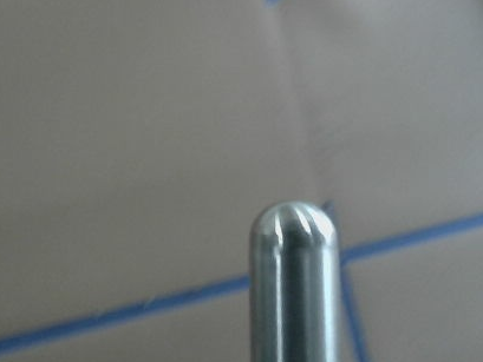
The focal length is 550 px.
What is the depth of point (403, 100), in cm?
40.8
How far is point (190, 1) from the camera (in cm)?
40.2
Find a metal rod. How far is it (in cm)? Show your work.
Pixel: (294, 237)
Endpoints: (250, 313), (337, 312)
Apparent size = sqrt((337 - 250)^2 + (313 - 312)^2) = 87 px
Real size ≈ 2.0 cm
Depth = focal length * real size / apparent size = 550 * 2.0 / 87 = 12.6 cm
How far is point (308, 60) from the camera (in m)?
0.405
